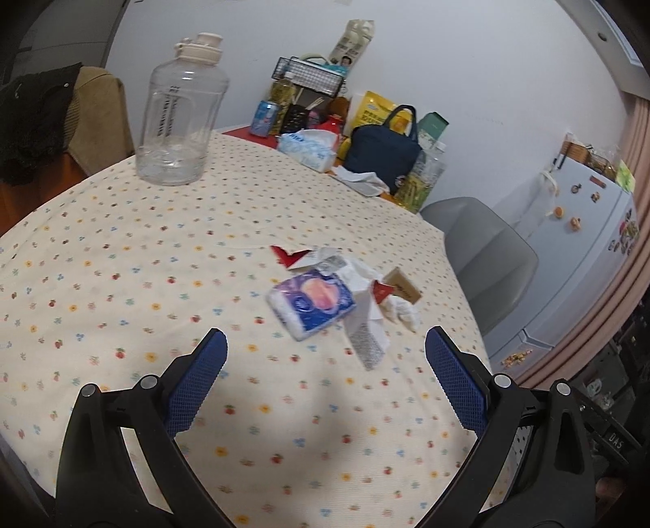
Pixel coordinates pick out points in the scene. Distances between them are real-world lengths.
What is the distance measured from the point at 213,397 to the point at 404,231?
500mm

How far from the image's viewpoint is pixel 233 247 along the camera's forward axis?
268mm

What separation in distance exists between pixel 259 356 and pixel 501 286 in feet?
2.329

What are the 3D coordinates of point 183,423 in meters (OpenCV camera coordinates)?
(-0.047, 0.055, 0.060)

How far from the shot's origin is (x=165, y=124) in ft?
0.815

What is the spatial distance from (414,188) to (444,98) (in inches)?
23.07

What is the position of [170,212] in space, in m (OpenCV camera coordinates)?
(-0.190, -0.058, 0.262)

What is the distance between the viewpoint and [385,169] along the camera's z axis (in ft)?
2.335

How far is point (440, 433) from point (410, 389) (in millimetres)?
61

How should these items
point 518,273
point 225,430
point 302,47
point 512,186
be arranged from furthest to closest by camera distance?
point 512,186
point 302,47
point 518,273
point 225,430

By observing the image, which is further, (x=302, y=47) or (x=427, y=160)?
(x=302, y=47)

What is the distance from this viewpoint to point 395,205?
0.643 m

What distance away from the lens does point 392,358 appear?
0.789ft

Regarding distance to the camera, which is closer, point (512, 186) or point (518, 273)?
point (518, 273)

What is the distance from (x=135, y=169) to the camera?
11.49 inches

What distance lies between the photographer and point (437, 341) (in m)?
0.099

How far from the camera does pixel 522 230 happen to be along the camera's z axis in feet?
3.294
